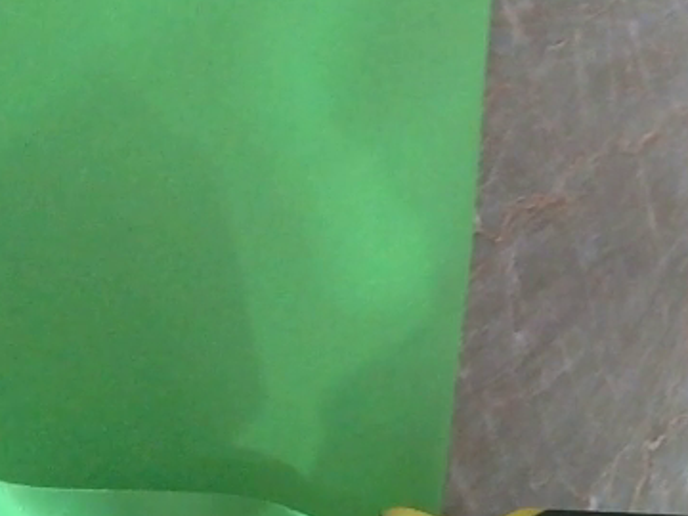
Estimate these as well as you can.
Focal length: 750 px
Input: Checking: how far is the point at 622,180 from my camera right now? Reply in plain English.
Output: The point at 622,180 is at a depth of 209 millimetres.
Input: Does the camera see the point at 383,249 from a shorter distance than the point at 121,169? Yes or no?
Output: No
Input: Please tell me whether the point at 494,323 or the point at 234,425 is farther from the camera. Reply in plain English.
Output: Between the point at 494,323 and the point at 234,425, the greater distance from the camera belongs to the point at 494,323.
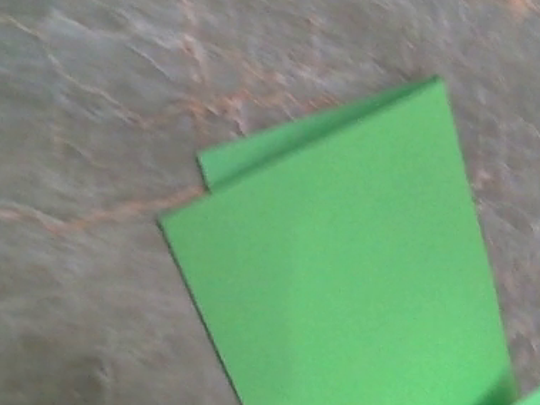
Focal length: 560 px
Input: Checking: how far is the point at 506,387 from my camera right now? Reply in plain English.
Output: The point at 506,387 is at a depth of 199 millimetres.
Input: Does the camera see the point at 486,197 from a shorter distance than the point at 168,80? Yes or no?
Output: No
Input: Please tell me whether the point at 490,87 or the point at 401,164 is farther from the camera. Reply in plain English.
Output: Between the point at 490,87 and the point at 401,164, the greater distance from the camera belongs to the point at 490,87.
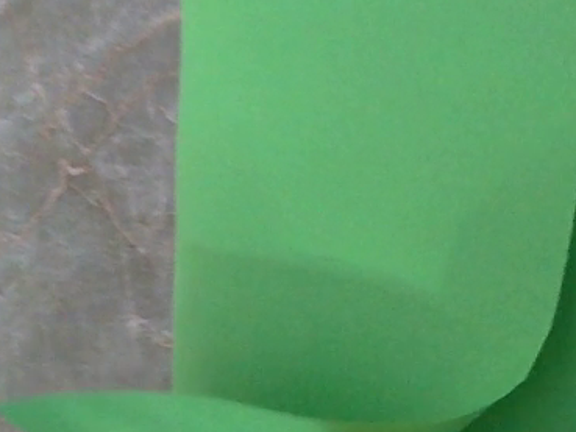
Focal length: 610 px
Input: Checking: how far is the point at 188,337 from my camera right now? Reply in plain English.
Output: The point at 188,337 is at a depth of 147 millimetres.
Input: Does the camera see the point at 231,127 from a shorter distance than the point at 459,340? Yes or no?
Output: No
